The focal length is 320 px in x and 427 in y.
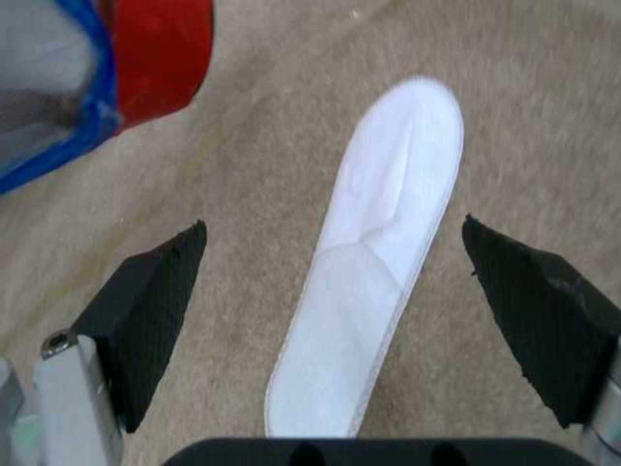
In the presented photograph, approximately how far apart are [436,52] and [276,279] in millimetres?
214

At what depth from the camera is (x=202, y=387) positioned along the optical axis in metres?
0.279

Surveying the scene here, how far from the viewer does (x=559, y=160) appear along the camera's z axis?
198 millimetres

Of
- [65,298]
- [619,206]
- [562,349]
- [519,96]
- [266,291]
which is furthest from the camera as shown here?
[65,298]

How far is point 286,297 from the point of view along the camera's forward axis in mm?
278

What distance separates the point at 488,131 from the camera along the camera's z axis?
0.759ft

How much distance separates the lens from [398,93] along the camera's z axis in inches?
11.34

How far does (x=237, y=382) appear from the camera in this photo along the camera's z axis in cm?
26.3

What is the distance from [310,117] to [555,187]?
0.232 m

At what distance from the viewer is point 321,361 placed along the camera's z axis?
23.7 cm

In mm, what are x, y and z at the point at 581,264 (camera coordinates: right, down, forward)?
(149, 11, 173)

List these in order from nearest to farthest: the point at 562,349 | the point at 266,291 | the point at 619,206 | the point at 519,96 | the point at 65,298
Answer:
the point at 562,349
the point at 619,206
the point at 519,96
the point at 266,291
the point at 65,298

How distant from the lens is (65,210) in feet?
2.072

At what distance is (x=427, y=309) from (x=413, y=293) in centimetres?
1.3

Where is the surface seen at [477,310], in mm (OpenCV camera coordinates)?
(101, 33, 190)

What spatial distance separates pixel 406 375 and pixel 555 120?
0.162 metres

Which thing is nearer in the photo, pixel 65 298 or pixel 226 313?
pixel 226 313

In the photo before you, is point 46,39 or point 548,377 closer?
point 548,377

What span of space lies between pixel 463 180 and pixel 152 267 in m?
0.211

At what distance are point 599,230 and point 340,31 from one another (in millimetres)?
304

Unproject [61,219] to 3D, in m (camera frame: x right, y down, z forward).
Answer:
(-0.499, -0.027, 0.625)

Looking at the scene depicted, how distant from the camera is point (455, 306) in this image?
0.198 m

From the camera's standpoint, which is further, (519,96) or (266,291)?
(266,291)
